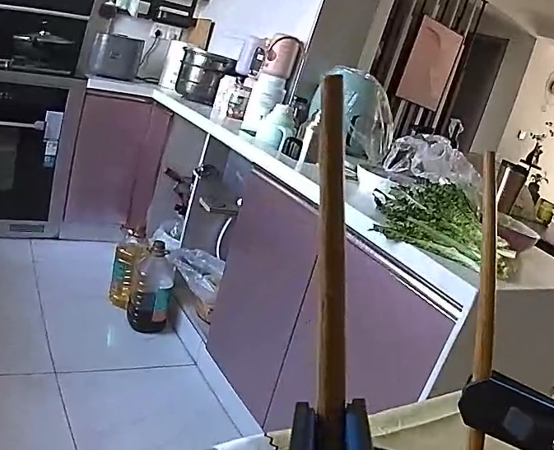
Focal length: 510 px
The spot at (522, 105) or the spot at (70, 263), which one's closer? -> the spot at (70, 263)
Quick one: the spot at (472, 358) nearer the lens than the spot at (39, 192)? -> yes
Depth reading at the spot at (374, 272)? -> 0.98m
is the spot at (170, 48) more distant from the lens than the spot at (314, 65) -> yes
